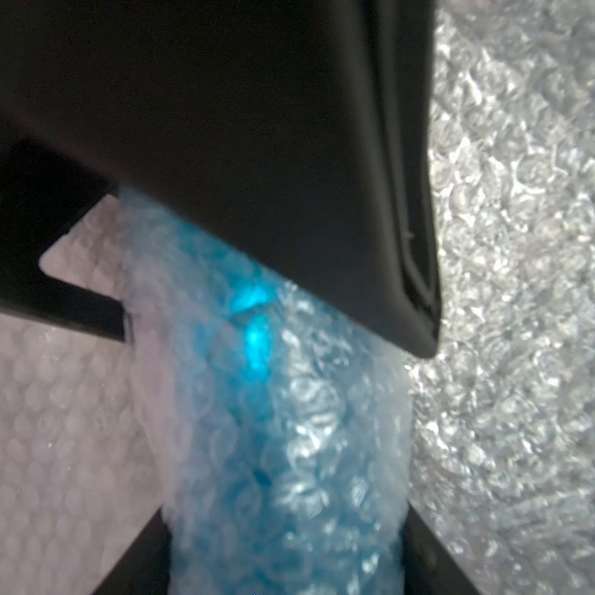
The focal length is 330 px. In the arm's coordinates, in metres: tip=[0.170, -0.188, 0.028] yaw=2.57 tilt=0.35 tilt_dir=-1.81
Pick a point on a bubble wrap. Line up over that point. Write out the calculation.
Bubble wrap: pixel (591, 472)
Going straight down, the gripper lands at: (292, 446)
Offset right in the picture: about 0.094 m
Offset up in the picture: about -0.002 m
Picture right, in the arm's axes = (cos(yaw), sin(yaw)) = (cos(2.57), sin(2.57)) = (-0.841, 0.541)
Picture up, in the arm's axes = (-sin(yaw), cos(yaw)) = (-0.541, -0.841)
Move = offset right * picture right + offset up * picture up = 0.094 * (-0.841, 0.541) + (-0.002) * (-0.541, -0.841) = (-0.078, 0.053) m
Goal = tip + move = (0.170, -0.188) + (-0.078, 0.053) = (0.092, -0.135) m
Distance to move = sqrt((-0.078)^2 + 0.053^2) = 0.094 m
Lined up to begin with (within 0.02 m)? 0.094 >= 0.02, so no
